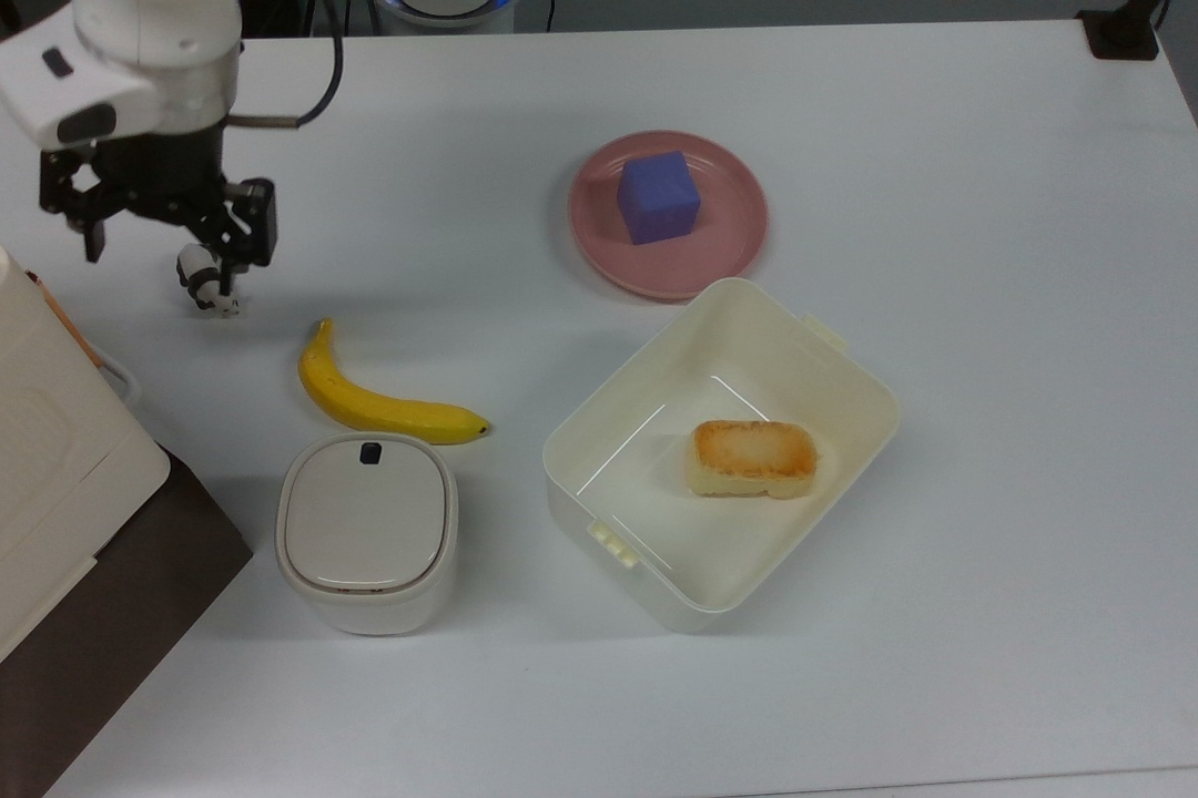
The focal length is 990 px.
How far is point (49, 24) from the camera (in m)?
0.534
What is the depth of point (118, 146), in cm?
57.7
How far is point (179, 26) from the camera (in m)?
0.507
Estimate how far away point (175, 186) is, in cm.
60.3
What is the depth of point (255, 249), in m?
0.673
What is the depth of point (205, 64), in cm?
53.3
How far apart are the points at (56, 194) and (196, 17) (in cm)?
20.5
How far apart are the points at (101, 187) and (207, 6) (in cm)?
20.1
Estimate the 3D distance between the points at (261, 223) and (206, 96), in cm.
11.3
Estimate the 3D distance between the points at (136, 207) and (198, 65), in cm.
15.4
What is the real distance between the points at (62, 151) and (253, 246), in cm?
12.8
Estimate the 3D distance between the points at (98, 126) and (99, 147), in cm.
6.7
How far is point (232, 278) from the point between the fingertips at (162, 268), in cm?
5.4
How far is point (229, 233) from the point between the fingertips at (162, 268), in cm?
6.5
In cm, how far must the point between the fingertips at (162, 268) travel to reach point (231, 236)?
6.5
